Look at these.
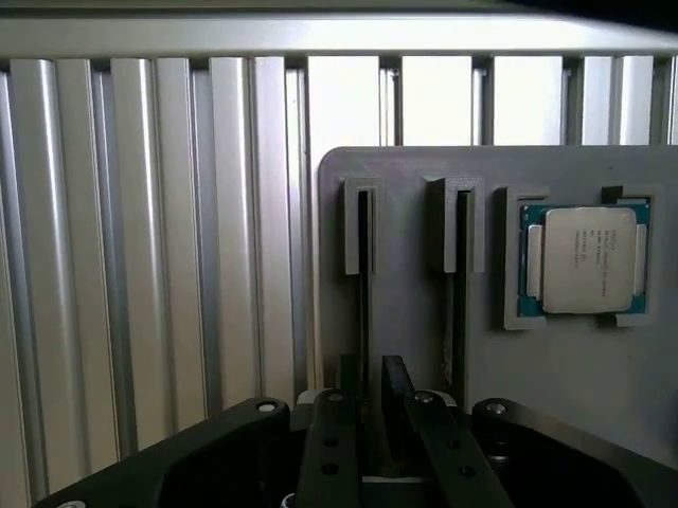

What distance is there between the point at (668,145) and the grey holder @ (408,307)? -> 13.2 cm
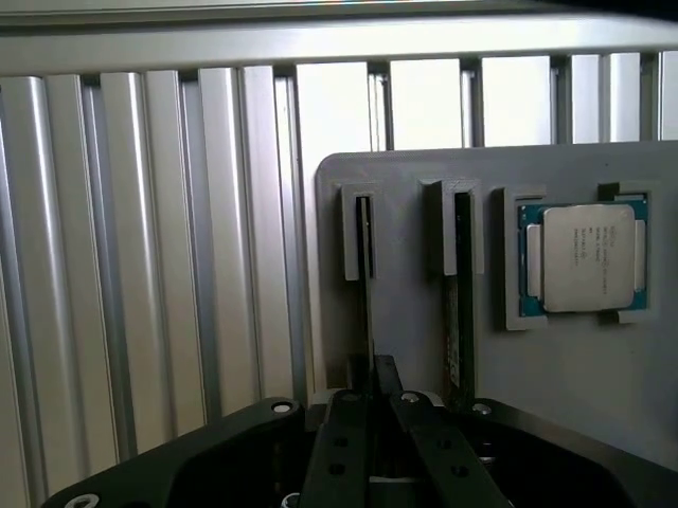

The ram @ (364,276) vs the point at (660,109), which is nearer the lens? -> The ram @ (364,276)
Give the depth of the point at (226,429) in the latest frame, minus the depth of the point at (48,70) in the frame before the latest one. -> -7.8 cm
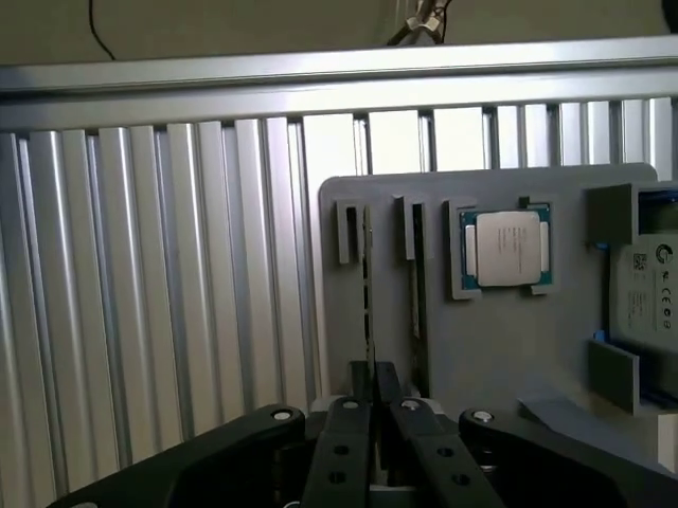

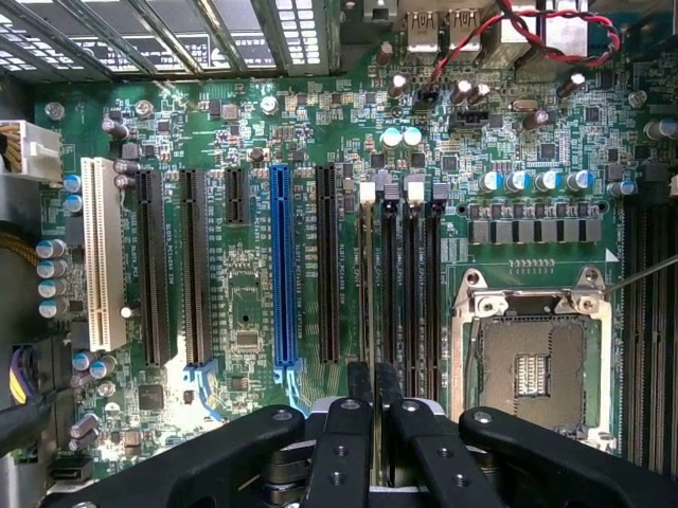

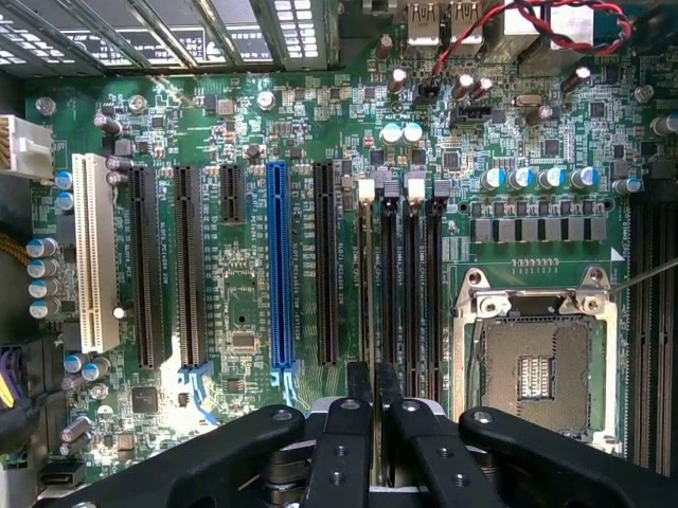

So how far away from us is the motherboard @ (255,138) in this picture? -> 19.1 cm
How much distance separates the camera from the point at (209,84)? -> 18.9 cm
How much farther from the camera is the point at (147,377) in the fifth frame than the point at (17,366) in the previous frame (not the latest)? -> 2.8 cm
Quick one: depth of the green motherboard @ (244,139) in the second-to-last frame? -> 19.5 cm
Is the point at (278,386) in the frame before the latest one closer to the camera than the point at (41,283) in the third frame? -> Yes
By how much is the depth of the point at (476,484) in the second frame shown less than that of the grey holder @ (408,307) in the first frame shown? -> 10.6 cm
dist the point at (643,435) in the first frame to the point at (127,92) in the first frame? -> 27.3 cm
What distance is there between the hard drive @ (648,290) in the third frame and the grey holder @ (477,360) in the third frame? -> 9.9 cm
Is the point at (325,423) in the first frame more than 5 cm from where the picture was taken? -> Yes
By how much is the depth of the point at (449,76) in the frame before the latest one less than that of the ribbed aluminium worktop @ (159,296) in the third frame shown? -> 5.9 cm
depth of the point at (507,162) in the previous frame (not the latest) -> 19.5 cm
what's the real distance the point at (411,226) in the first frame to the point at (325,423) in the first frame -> 9.9 cm
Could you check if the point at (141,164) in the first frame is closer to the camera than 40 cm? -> Yes
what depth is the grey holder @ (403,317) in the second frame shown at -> 17.6 cm
